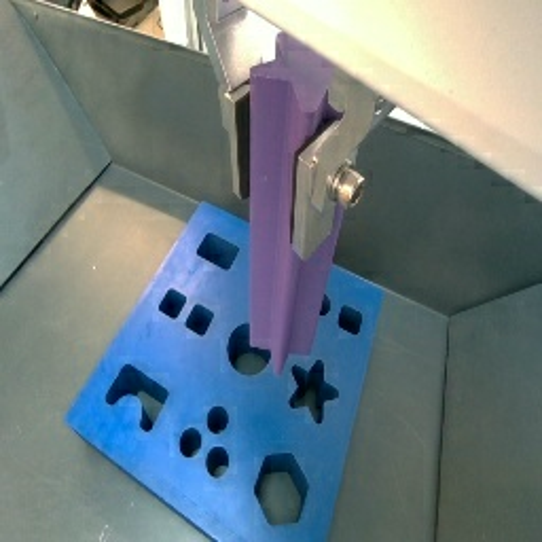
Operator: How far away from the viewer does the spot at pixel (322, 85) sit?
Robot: 11.8 cm
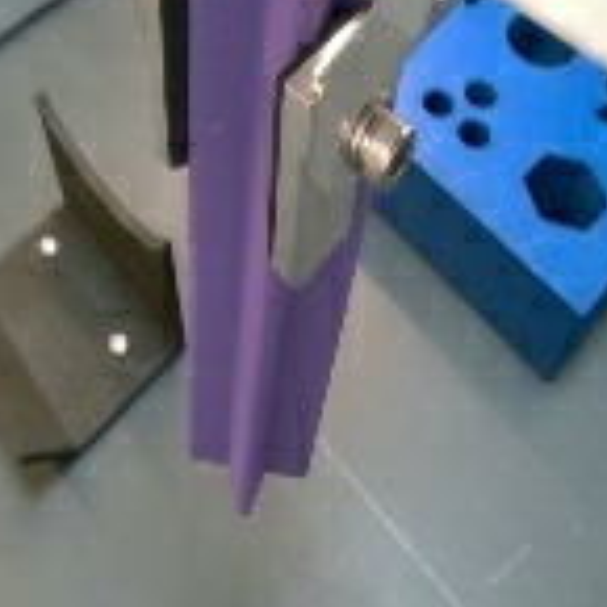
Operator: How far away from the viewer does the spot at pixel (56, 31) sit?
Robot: 50.2 cm
